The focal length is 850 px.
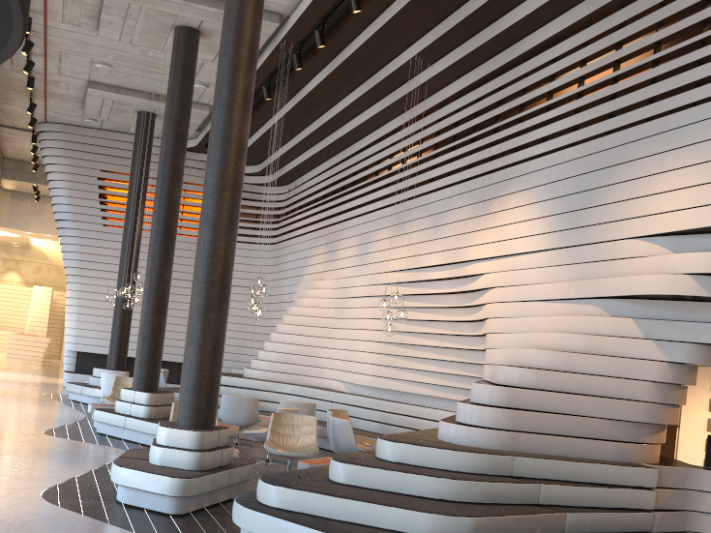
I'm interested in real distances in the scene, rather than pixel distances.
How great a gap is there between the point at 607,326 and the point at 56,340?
33.8 meters

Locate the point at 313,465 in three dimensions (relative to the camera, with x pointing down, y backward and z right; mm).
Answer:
(2099, -8861, -438)

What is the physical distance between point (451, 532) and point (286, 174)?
14.4 m

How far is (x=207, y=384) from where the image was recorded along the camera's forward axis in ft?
26.1

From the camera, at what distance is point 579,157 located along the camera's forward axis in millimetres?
8677

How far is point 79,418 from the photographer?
14008mm

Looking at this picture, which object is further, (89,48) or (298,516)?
(89,48)

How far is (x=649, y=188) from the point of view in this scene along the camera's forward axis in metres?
7.57

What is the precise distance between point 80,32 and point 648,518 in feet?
36.8

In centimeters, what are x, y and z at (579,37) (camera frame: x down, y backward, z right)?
(-239, -912, 235)

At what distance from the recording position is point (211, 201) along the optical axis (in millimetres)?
8122

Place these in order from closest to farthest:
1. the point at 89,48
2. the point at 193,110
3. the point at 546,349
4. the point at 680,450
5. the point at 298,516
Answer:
the point at 298,516 → the point at 546,349 → the point at 680,450 → the point at 89,48 → the point at 193,110

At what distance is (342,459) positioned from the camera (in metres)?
6.65

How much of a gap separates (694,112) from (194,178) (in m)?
15.1

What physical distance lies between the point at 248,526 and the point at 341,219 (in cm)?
996

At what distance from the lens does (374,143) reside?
49.1 feet

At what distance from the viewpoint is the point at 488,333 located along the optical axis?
10.0 meters

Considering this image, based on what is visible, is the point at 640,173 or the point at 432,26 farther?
the point at 432,26

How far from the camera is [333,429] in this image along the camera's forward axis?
10.5 m

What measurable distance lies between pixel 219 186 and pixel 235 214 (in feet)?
1.00

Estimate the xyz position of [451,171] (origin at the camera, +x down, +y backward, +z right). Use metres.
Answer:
(-1.27, -11.59, 1.29)

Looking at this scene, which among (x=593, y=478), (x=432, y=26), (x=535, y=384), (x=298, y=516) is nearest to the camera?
(x=298, y=516)

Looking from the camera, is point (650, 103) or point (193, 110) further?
point (193, 110)
